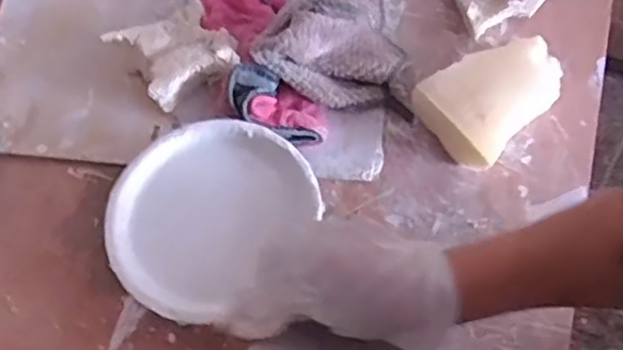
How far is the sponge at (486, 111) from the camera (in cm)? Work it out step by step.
Edge pixels: (434, 137), (546, 42)
True size ≈ 13.7 cm
Size in the image = sqrt((546 - 434)^2 + (137 - 42)^2) = 147 px
Focal length ≈ 660 px
Depth = focal length * true size / size in the image = 660 * 13.7 / 147 = 61.5 cm
